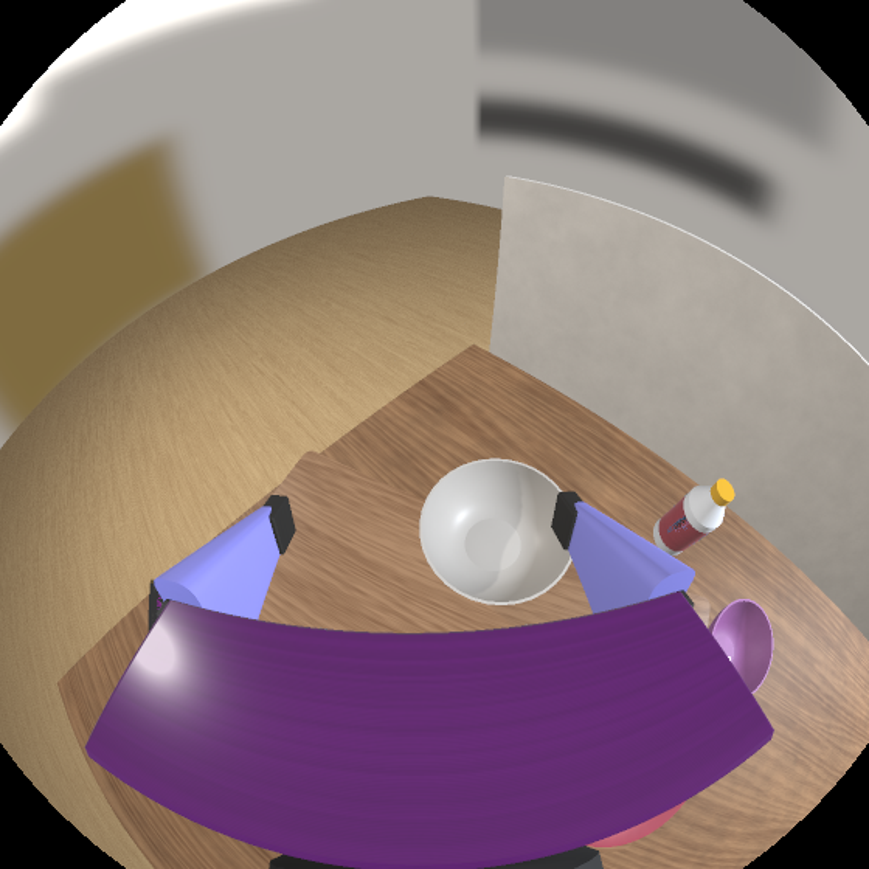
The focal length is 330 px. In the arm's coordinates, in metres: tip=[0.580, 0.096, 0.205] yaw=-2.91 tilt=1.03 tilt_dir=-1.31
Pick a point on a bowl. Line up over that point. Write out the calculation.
Bowl: pixel (494, 533)
Where the gripper would land if lowered vertically: (435, 617)
Error right in the picture ≈ 0.074 m
Error up in the picture ≈ 0.099 m
Picture right, in the arm's axes = (cos(yaw), sin(yaw)) = (cos(-2.91), sin(-2.91)) = (-0.973, -0.230)
Picture up, in the arm's axes = (-sin(yaw), cos(yaw)) = (0.230, -0.973)
Move = error right × picture right + error up × picture up = 0.074 × (-0.973, -0.230) + 0.099 × (0.230, -0.973) = (-0.049, -0.113) m
Goal = tip + move = (0.580, 0.096) + (-0.049, -0.113) = (0.531, -0.017) m
Distance to move = √((-0.049)² + (-0.113)²) = 0.123 m
Lined up already (within 0.02 m)? 0.123 ≥ 0.02, so no
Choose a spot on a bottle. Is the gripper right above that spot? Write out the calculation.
Bottle: pixel (692, 517)
Where the gripper would land if lowered vertically: (435, 617)
Error right in the picture ≈ 0.301 m
Error up in the picture ≈ 0.053 m
Picture right, in the arm's axes = (cos(yaw), sin(yaw)) = (cos(-2.91), sin(-2.91)) = (-0.973, -0.230)
Picture up, in the arm's axes = (-sin(yaw), cos(yaw)) = (0.230, -0.973)
Move = error right × picture right + error up × picture up = 0.301 × (-0.973, -0.230) + 0.053 × (0.230, -0.973) = (-0.281, -0.121) m
Goal = tip + move = (0.580, 0.096) + (-0.281, -0.121) = (0.299, -0.025) m
Distance to move = √((-0.281)² + (-0.121)²) = 0.306 m
Lined up (within 0.02 m)? 0.306 ≥ 0.02, so no
